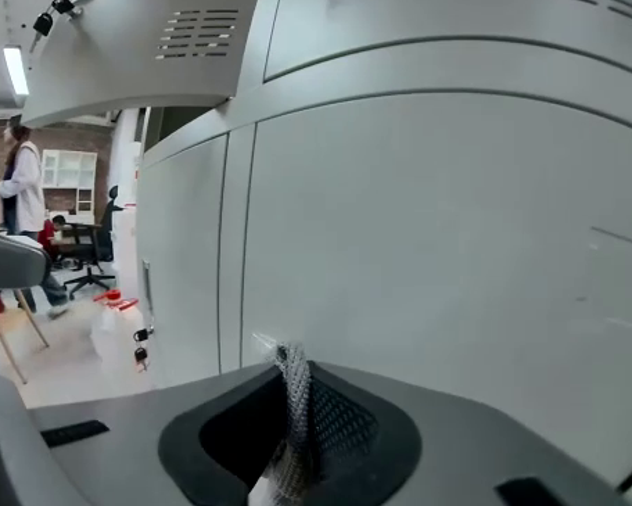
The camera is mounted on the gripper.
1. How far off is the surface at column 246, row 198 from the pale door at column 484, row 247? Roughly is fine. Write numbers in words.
One hundred thirty-three millimetres
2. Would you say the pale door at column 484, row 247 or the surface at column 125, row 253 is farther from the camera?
The surface at column 125, row 253
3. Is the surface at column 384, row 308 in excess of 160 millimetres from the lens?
No
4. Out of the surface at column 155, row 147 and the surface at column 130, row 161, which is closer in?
The surface at column 155, row 147
